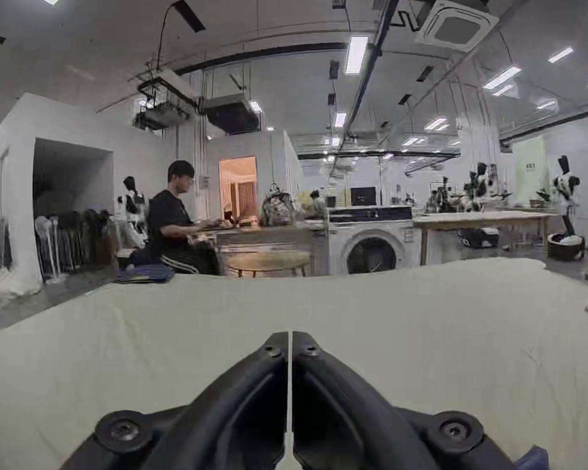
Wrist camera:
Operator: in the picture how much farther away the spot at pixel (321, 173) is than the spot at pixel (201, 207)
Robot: 2.38 m
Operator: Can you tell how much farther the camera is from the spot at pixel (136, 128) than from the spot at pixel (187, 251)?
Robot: 2.86 m
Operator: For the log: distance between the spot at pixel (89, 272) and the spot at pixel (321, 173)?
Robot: 7.76 m
